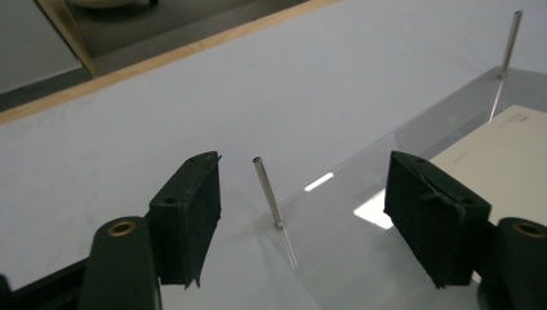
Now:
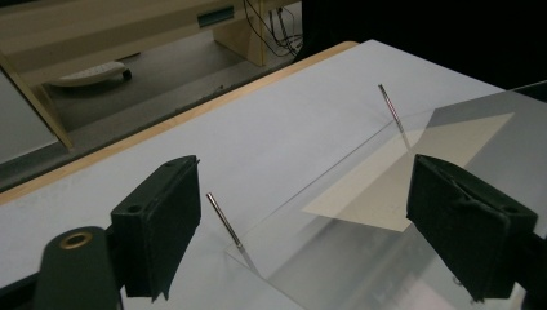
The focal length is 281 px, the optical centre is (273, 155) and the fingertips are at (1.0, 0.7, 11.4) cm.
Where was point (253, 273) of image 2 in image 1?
[284, 259]
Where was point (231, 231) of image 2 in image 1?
[273, 205]
